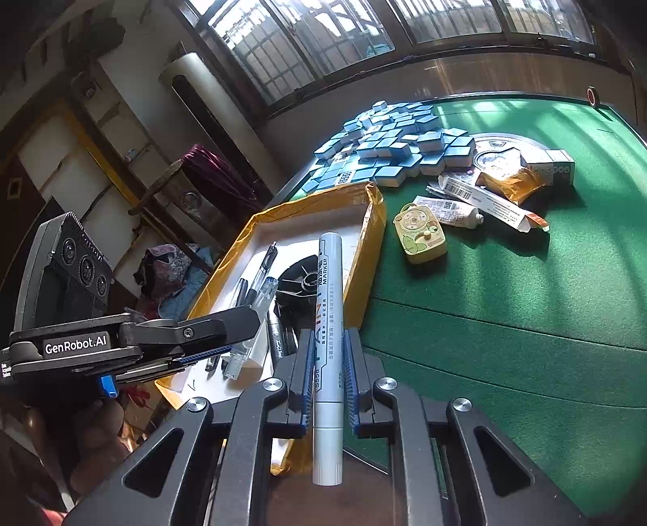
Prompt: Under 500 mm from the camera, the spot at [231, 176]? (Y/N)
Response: N

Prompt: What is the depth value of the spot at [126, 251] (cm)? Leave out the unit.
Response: 139

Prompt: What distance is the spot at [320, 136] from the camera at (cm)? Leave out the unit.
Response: 157

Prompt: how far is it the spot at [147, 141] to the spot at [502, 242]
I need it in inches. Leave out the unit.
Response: 80

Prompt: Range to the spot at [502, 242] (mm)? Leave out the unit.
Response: 203

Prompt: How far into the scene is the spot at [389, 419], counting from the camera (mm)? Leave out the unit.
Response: 67

